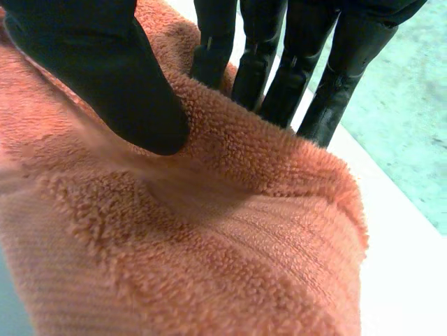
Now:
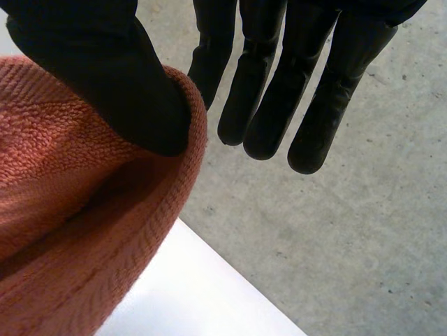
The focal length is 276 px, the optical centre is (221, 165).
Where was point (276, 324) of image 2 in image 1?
[417, 220]
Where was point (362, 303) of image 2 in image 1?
out of view
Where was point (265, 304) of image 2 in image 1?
[402, 197]
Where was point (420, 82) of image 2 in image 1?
out of view
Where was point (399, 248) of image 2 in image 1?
out of view
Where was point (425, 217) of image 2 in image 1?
out of view
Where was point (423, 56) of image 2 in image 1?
out of view
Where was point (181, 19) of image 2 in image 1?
out of view
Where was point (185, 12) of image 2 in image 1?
out of view
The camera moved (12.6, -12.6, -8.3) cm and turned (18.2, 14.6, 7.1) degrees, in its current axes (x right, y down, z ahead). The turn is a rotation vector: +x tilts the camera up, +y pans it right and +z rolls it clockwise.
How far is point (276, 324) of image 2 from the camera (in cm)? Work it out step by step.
In image 1: (417, 220)
Lens distortion: small
Without the rotation = (417, 220) rotated by (-18.2, -14.6, -7.1) degrees = (349, 285)
Shift in x = 349 - 276 = 73 px
Pixels from centre = 349 - 221 = 128 px
Depth = (focal length * move right - pixels from centre * move ahead) / shift = (276 * 12.6 - 128 * (-8.3)) / 73 = (3477.6 - (-1062.4)) / 73 = 4540 / 73 = 62.2 cm
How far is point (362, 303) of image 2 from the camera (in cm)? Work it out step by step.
In image 1: out of view, so can't triangulate
Depth ~ 62.5 cm
